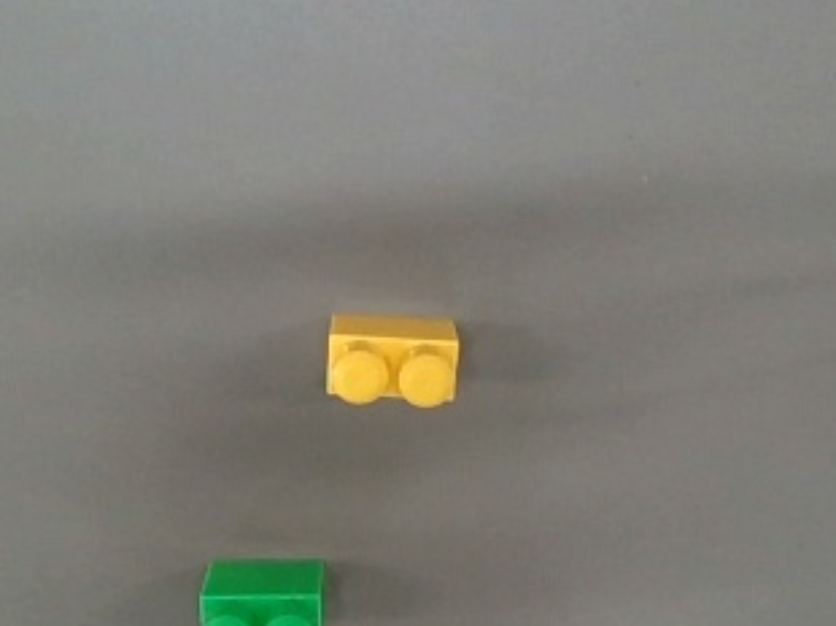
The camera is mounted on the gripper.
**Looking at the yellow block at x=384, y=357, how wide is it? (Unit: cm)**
6.0 centimeters

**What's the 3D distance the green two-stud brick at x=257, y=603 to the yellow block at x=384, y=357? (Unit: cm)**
15.1 centimeters

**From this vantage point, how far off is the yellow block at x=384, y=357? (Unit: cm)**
49.9 centimeters

